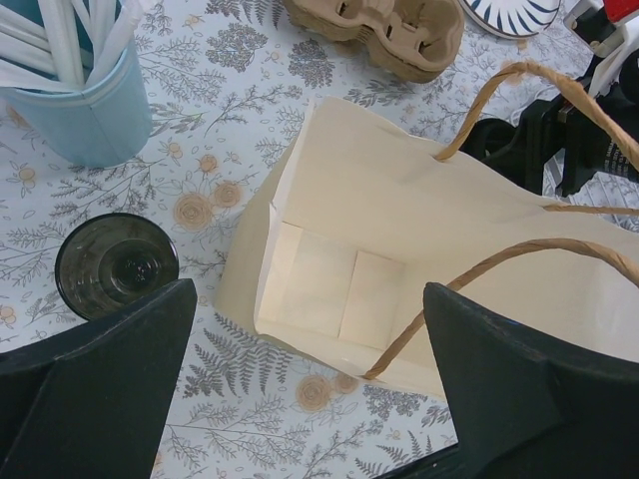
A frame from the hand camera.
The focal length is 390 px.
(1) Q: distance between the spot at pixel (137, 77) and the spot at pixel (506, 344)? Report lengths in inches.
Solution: approximately 12.7 in
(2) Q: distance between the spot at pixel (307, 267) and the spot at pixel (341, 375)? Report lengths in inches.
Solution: approximately 5.1 in
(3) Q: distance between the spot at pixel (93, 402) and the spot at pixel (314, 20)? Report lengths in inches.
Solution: approximately 17.3 in
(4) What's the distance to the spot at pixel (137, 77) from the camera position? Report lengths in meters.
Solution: approximately 0.305 m
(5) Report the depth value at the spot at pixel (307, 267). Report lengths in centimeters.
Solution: approximately 44.7 cm
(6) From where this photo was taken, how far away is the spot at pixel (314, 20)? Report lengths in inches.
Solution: approximately 16.6 in
